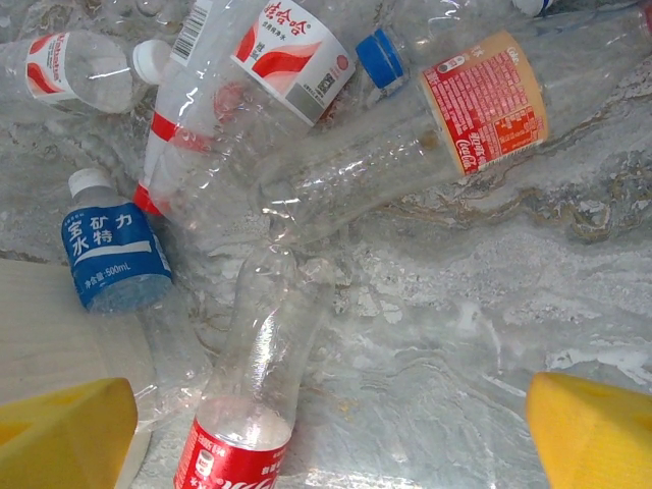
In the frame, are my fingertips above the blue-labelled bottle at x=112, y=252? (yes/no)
No.

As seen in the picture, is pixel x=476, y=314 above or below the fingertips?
Above.

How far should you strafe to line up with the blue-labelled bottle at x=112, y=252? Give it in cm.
15 cm to the left.

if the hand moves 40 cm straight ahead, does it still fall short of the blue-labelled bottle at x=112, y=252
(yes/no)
No.

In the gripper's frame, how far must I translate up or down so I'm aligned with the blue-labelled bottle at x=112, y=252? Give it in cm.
5 cm down.

